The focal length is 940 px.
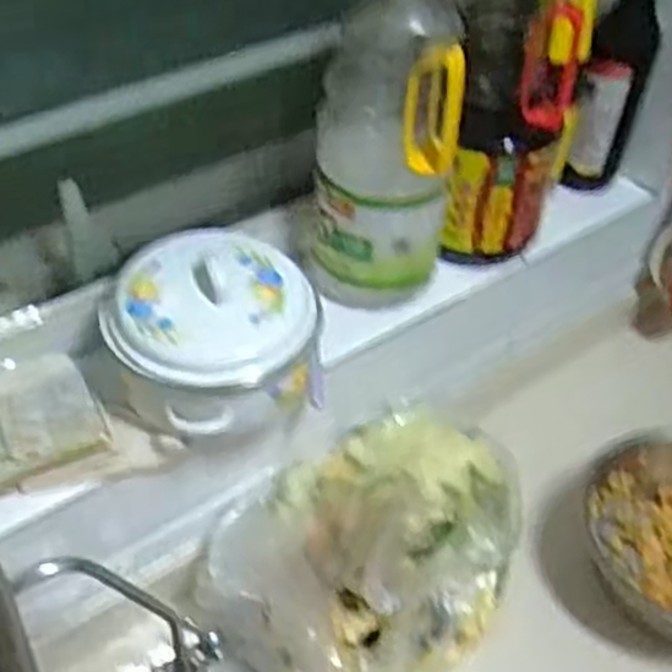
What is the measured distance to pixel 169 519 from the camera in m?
0.878

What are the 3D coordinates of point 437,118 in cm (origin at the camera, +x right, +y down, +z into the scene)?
(7.8, -16.7, 75.0)

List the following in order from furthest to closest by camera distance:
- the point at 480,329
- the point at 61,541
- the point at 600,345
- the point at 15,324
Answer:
the point at 600,345 → the point at 480,329 → the point at 61,541 → the point at 15,324

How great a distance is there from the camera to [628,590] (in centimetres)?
78.5

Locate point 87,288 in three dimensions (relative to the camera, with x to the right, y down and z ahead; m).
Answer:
(-0.193, -0.036, 0.737)

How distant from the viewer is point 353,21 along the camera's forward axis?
2.399ft

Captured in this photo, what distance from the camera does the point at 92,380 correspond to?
73.5 cm

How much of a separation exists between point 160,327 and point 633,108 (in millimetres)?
565

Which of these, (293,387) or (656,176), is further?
(656,176)

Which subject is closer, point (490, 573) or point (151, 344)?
point (151, 344)

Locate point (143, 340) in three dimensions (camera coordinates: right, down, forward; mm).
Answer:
(-137, 4, 670)

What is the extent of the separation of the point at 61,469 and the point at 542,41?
525 millimetres

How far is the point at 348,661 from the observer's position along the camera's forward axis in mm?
734

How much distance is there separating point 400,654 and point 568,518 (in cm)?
21.3

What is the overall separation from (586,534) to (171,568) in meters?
0.360

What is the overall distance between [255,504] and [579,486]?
293mm

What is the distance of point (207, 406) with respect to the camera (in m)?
0.683

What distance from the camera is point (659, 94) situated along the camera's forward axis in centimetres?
97.4

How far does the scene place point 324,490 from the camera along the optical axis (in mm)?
807

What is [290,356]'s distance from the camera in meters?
0.712

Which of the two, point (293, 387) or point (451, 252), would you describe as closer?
point (293, 387)

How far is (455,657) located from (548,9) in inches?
21.12

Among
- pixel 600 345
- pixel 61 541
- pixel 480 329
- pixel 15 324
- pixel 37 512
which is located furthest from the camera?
pixel 600 345
